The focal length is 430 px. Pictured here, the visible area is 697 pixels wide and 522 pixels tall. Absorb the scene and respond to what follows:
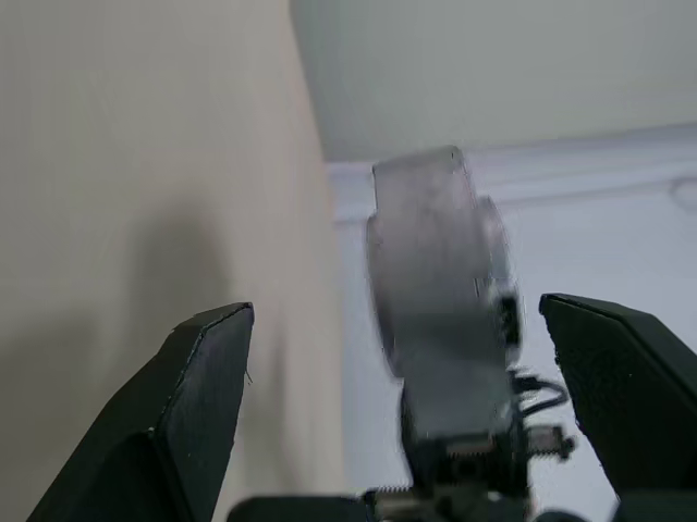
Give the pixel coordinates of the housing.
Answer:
[437, 303]

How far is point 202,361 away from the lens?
0.07 m

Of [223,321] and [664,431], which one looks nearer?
[664,431]

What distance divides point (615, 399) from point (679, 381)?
0.01 meters

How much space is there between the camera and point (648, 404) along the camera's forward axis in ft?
0.22

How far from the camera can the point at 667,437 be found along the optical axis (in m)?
0.06

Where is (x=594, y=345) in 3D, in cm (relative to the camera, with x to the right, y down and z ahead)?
(4.7, 1.6, 8.2)

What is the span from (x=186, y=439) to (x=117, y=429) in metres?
0.01

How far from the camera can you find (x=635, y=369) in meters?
0.07

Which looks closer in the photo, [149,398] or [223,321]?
[149,398]

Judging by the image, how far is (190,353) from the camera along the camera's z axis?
7.0cm

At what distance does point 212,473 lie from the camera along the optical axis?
2.94 inches

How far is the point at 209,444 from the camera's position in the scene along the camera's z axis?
74 mm

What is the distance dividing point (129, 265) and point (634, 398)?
15.1cm

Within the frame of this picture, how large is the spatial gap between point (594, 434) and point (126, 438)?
81 mm

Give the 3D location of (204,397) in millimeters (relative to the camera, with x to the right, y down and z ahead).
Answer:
(-25, 23, 72)

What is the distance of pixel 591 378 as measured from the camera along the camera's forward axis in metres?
0.08
